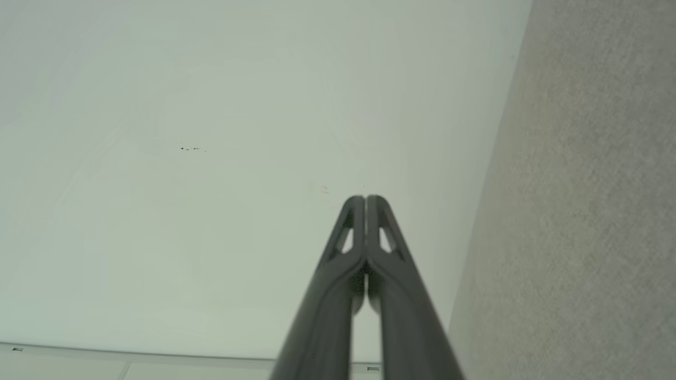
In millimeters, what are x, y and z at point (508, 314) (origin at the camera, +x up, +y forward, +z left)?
(-120, 333, -164)

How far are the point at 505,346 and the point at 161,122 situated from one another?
2.106 feet

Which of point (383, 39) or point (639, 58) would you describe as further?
point (383, 39)

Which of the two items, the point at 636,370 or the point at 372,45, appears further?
the point at 372,45

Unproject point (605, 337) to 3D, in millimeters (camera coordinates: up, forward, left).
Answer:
(-85, 191, -153)

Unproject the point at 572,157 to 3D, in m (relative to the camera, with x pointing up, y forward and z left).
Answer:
(0.022, 0.224, -0.155)

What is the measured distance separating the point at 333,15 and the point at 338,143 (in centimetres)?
21.5

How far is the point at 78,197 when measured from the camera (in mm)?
782

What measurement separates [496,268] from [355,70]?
1.204ft

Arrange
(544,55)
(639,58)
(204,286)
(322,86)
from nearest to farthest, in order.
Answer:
1. (639,58)
2. (544,55)
3. (322,86)
4. (204,286)

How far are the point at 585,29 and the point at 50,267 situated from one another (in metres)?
1.120

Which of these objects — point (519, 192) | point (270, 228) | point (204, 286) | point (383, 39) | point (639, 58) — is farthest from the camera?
point (204, 286)

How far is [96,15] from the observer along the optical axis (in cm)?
55.7

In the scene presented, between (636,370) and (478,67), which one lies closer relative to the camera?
(636,370)

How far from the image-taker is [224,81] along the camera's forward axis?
0.605 m

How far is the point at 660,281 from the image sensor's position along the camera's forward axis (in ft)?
0.502

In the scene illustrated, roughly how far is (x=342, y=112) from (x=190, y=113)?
27.1 cm

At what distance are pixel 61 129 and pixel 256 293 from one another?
0.524 m

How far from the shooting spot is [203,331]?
37.34 inches

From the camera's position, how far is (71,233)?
0.850 metres

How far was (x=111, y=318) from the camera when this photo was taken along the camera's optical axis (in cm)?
97.2

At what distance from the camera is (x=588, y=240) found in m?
0.206

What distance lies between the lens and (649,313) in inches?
6.30
